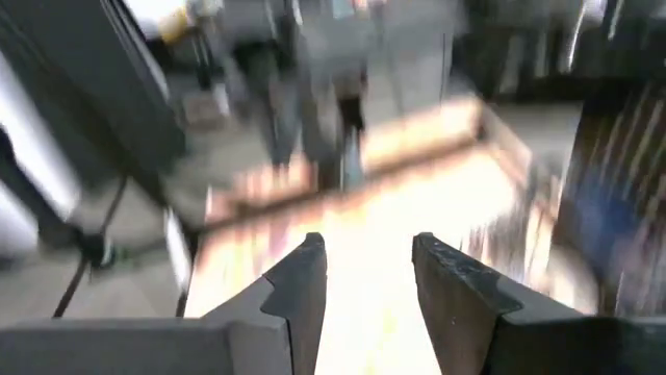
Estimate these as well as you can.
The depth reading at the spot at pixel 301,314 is 6.7cm.
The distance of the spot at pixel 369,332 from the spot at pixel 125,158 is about 54.4cm.
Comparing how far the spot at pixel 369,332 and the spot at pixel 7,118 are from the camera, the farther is the spot at pixel 7,118.
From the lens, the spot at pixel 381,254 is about 65.3cm away.
